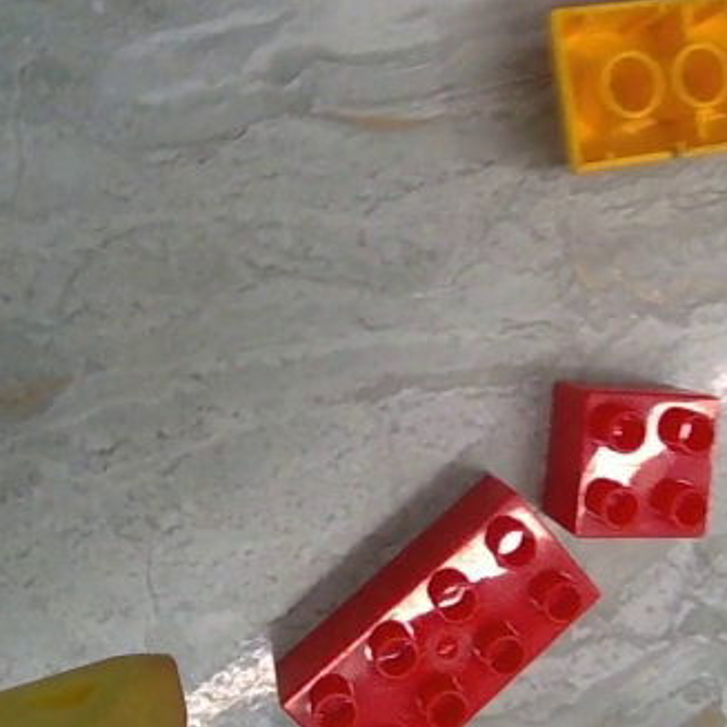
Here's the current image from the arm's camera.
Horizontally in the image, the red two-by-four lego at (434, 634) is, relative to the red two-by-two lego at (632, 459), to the left.
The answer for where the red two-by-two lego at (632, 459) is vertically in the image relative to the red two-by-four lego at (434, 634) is up.
